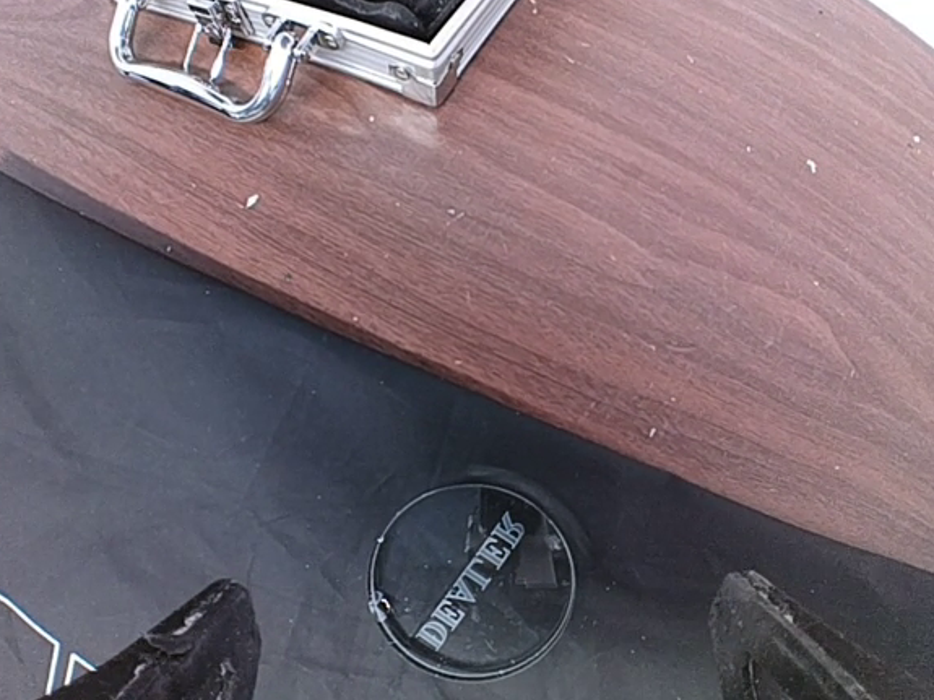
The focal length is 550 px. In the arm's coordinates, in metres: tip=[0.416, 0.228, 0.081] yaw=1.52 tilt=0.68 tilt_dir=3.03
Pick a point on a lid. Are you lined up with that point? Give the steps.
Lid: pixel (471, 577)
Spot straight below the gripper: (475, 564)
Gap right in the image ≈ -0.001 m
Gap up in the image ≈ -0.003 m
Image right, in the arm's axes = (cos(yaw), sin(yaw)) = (cos(1.52), sin(1.52)) = (0.051, 0.999)
Image up, in the arm's axes = (-sin(yaw), cos(yaw)) = (-0.999, 0.051)
Move = gap right × image right + gap up × image up = -0.001 × (0.051, 0.999) + (-0.003) × (-0.999, 0.051) = (0.003, -0.001) m
New position = tip + move = (0.416, 0.228) + (0.003, -0.001) = (0.419, 0.227) m
Length of the move = √(0.003² + (-0.001)²) = 0.003 m
Lined up (within 0.02 m)? 0.003 < 0.02, so yes
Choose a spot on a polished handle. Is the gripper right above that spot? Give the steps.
Polished handle: pixel (286, 51)
Spot straight below the gripper: (475, 564)
Gap right in the image ≈ -0.065 m
Gap up in the image ≈ 0.169 m
Image right, in the arm's axes = (cos(yaw), sin(yaw)) = (cos(1.52), sin(1.52)) = (0.051, 0.999)
Image up, in the arm's axes = (-sin(yaw), cos(yaw)) = (-0.999, 0.051)
Move = gap right × image right + gap up × image up = -0.065 × (0.051, 0.999) + 0.169 × (-0.999, 0.051) = (-0.172, -0.056) m
New position = tip + move = (0.416, 0.228) + (-0.172, -0.056) = (0.244, 0.172) m
Length of the move = √((-0.172)² + (-0.056)²) = 0.181 m
Lined up (within 0.02 m)? 0.181 ≥ 0.02, so no
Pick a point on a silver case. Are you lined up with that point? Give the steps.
Silver case: pixel (421, 70)
Spot straight below the gripper: (475, 564)
Gap right in the image ≈ -0.016 m
Gap up in the image ≈ 0.158 m
Image right, in the arm's axes = (cos(yaw), sin(yaw)) = (cos(1.52), sin(1.52)) = (0.051, 0.999)
Image up, in the arm's axes = (-sin(yaw), cos(yaw)) = (-0.999, 0.051)
Move = gap right × image right + gap up × image up = -0.016 × (0.051, 0.999) + 0.158 × (-0.999, 0.051) = (-0.159, -0.008) m
New position = tip + move = (0.416, 0.228) + (-0.159, -0.008) = (0.257, 0.220) m
Length of the move = √((-0.159)² + (-0.008)²) = 0.159 m
Lined up (within 0.02 m)? 0.159 ≥ 0.02, so no
